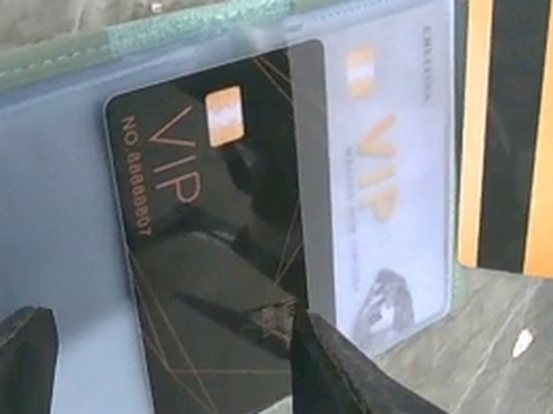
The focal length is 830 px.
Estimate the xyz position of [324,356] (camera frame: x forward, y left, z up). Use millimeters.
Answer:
(121, -7, -22)

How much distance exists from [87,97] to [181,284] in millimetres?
45

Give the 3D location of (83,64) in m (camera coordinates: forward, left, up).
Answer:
(0.157, 0.037, 0.027)

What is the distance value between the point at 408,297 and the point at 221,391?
0.063 metres

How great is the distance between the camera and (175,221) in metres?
0.166

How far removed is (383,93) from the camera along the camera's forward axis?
19.6 centimetres

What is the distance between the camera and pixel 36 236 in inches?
5.81

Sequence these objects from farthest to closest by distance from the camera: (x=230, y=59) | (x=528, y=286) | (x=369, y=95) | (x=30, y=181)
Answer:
(x=528, y=286) → (x=369, y=95) → (x=230, y=59) → (x=30, y=181)

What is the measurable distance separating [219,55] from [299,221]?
0.044 m

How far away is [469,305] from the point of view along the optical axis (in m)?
0.261

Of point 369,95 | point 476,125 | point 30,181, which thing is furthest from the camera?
point 476,125

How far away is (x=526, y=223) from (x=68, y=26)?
5.27 inches

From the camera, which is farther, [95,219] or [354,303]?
[354,303]

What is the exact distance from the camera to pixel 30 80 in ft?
0.495

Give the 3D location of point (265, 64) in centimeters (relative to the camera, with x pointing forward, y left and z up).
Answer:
(17.0, 0.2, 2.9)

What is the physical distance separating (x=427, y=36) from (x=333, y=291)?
0.065 metres

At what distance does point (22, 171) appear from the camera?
0.468 ft

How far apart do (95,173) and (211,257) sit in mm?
34

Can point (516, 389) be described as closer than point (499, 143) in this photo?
No

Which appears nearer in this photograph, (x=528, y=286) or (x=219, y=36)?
(x=219, y=36)

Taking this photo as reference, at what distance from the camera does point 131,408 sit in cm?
17.5

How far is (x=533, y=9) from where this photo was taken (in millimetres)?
195

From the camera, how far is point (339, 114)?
188 mm
